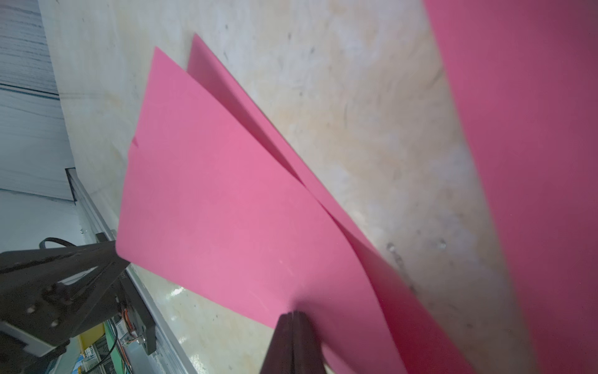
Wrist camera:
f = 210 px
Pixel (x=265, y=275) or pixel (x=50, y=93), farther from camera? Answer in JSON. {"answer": "pixel (x=50, y=93)"}
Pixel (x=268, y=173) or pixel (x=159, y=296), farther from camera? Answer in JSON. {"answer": "pixel (x=159, y=296)"}
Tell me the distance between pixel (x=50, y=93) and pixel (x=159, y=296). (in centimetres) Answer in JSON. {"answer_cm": 40.5}
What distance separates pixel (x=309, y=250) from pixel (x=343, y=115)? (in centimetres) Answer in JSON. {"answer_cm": 4.4}
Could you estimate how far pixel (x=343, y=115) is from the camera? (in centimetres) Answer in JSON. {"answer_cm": 6.1}
